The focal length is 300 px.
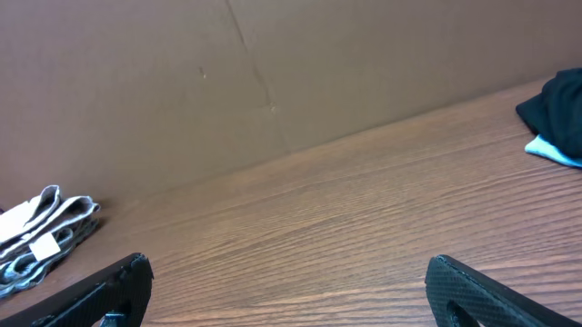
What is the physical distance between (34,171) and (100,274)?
0.880 meters

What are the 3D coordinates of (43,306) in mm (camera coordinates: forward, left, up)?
(60, 51, -30)

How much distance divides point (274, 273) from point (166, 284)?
0.169 m

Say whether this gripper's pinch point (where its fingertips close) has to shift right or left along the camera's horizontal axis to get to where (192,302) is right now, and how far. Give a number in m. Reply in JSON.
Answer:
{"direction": "left", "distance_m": 0.119}

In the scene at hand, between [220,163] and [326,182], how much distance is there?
0.286m

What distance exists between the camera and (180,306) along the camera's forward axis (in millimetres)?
365

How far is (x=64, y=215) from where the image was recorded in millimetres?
620

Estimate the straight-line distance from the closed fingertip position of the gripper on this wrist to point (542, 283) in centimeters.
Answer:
25.8

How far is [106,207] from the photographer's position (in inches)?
30.59

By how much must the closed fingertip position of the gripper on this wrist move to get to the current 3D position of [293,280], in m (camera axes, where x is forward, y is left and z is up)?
(0.241, -0.006, -0.100)

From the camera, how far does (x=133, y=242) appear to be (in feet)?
1.834

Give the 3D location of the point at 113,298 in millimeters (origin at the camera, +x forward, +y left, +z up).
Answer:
(75, 45, -35)

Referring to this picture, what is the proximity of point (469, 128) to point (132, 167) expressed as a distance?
708mm

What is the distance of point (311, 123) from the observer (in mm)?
609

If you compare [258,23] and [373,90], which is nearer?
[258,23]

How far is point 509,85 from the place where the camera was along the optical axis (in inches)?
21.42

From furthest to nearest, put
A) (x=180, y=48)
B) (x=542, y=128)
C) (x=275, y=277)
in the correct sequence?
1. (x=180, y=48)
2. (x=542, y=128)
3. (x=275, y=277)

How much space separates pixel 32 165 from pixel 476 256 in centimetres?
92.9

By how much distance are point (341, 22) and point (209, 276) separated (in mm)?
458

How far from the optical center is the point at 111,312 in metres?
0.077

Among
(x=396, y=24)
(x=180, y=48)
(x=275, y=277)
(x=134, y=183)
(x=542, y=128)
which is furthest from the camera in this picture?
(x=134, y=183)

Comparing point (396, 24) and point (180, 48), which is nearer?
point (396, 24)

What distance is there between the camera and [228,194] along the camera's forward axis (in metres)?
0.588

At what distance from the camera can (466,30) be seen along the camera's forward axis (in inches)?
19.82

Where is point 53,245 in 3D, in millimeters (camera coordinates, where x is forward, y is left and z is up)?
(578, 465, -165)

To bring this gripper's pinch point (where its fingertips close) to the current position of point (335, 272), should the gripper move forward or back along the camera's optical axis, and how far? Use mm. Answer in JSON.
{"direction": "forward", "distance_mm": 228}
